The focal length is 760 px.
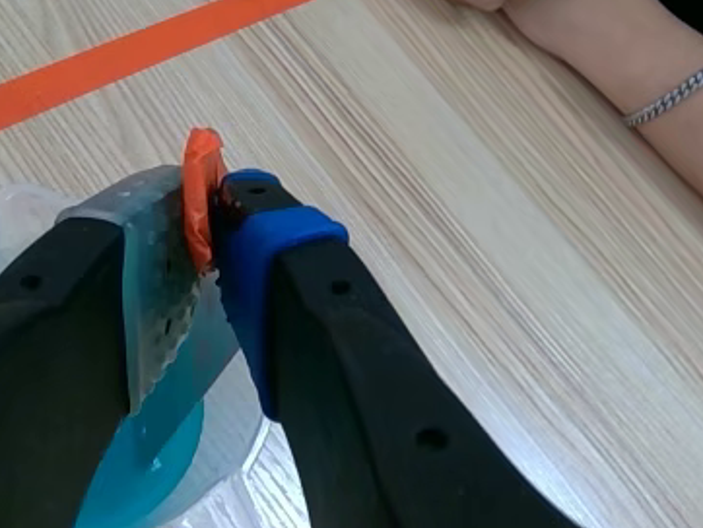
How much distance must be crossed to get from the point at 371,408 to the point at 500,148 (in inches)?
13.90

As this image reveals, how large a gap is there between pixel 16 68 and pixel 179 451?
7.03 inches

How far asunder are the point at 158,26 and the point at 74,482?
0.966 ft

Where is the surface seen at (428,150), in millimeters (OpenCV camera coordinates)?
(38, -58, 387)

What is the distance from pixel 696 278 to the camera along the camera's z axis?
43.1cm

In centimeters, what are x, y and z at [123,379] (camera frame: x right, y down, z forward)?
(-3.3, 1.7, 11.0)

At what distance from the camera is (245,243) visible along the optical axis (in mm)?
109

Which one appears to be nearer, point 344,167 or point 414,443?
point 414,443

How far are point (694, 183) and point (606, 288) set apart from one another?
4.03 inches

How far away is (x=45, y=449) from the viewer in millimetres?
86

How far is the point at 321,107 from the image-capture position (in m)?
0.370

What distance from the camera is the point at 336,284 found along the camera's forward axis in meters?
0.094

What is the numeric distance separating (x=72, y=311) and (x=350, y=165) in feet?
0.933

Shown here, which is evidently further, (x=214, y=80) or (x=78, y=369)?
(x=214, y=80)

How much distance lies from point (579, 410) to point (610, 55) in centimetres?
20.0

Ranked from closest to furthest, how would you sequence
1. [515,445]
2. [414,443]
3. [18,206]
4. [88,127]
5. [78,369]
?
[414,443] < [78,369] < [18,206] < [88,127] < [515,445]

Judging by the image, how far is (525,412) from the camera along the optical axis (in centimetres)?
35.3

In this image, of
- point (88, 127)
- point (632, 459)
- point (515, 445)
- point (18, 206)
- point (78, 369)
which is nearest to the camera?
point (78, 369)

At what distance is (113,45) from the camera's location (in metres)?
0.334

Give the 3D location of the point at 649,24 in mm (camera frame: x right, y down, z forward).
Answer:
(166, -134, 426)

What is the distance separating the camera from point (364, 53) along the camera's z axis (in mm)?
396

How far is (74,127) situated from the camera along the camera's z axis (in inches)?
12.27

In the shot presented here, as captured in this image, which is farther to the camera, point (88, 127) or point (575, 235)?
point (575, 235)
